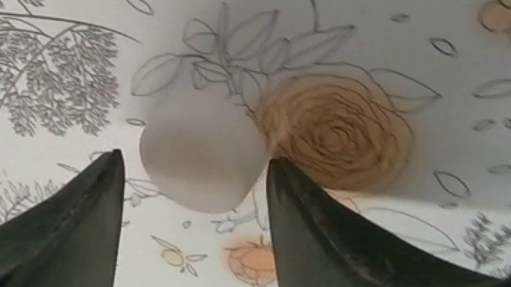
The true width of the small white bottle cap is 34 millimeters.
